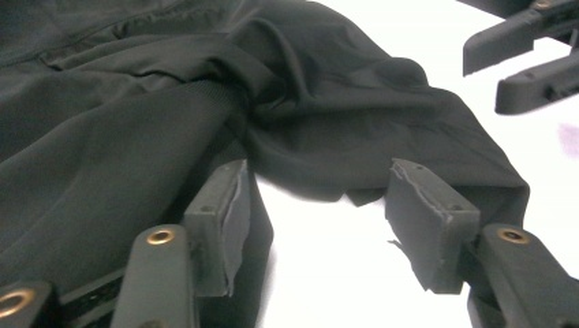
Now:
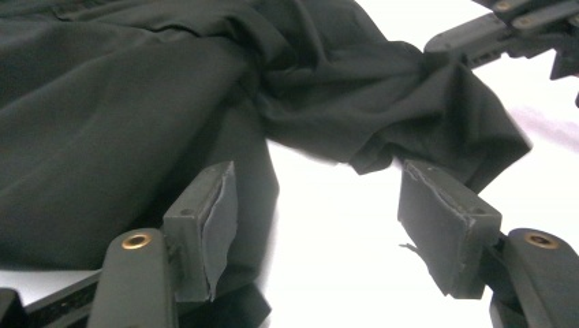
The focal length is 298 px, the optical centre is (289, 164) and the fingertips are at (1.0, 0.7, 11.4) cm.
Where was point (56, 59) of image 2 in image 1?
[43, 114]
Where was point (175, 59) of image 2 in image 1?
[158, 109]
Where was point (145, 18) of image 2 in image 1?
[129, 63]
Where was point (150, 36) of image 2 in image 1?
[134, 82]
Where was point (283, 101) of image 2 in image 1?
[273, 134]
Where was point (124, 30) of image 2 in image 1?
[109, 77]
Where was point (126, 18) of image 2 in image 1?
[111, 63]
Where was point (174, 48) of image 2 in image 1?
[156, 98]
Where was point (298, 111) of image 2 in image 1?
[288, 143]
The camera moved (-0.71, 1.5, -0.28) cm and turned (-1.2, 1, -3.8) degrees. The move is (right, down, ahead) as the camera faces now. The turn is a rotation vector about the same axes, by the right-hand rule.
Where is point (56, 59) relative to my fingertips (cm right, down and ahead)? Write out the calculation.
Match in image 1: (43, 114)
Lens distortion: small
Without the rotation = (43, 114) rotated by (1.2, -1, 3.8) degrees = (37, 90)
Shift in y = 90 - 59 = 31 px
Pixels from centre = 90 - 164 = -74 px
Depth = (focal length × move down - pixels from centre × move ahead) / shift = (298 × 1.5 - (-74) × (-0.28)) / 31 = (447 - 20.72) / 31 = 426.28 / 31 = 13.8 cm
Right of the camera ≈ -11.0 cm
Down from the camera ≈ -4.9 cm
From the fingertips = (right, down, depth) - fingertips = (-11.0, -4.9, 13.8) - (1.0, 0.7, 11.4) = (-12.0, -5.6, 2.4) cm
Is that point where the fingertips would close? no
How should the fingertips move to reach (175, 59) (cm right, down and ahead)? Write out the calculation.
Match in image 1: (158, 109)
Lens distortion: small
Without the rotation = (158, 109) rotated by (1.2, -1, 3.8) degrees = (155, 93)
Shift in y = 93 - 59 = 34 px
Pixels from centre = 93 - 164 = -71 px
Depth = (focal length × move down - pixels from centre × move ahead) / shift = (298 × 1.5 - (-71) × (-0.28)) / 34 = (447 - 19.88) / 34 = 427.12 / 34 = 12.6 cm
Right of the camera = (x - centre x) × depth / focal length = (175 - 289) × 12.6 / 298 = -4.8 cm
Down from the camera = (y - centre y) × depth / focal length = (59 - 164) × 12.6 / 298 = -4.4 cm
From the fingertips = (right, down, depth) - fingertips = (-4.8, -4.4, 12.6) - (1.0, 0.7, 11.4) = (-5.8, -5.1, 1.2) cm
Is that point where the fingertips would close? no
